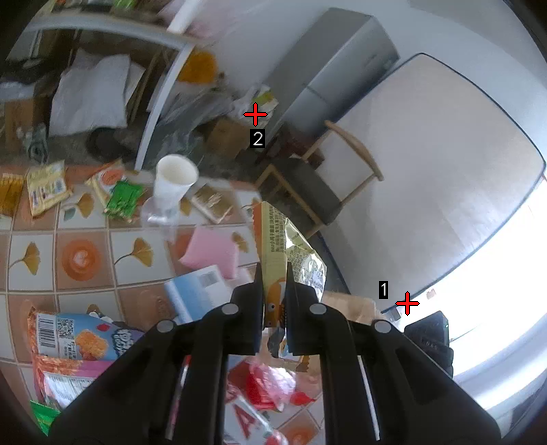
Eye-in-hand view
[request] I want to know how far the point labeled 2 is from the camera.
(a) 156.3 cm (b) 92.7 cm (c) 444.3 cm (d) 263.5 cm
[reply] a
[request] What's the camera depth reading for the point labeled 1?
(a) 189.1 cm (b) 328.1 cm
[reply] a
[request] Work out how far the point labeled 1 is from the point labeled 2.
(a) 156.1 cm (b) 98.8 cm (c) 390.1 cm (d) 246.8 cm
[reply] d
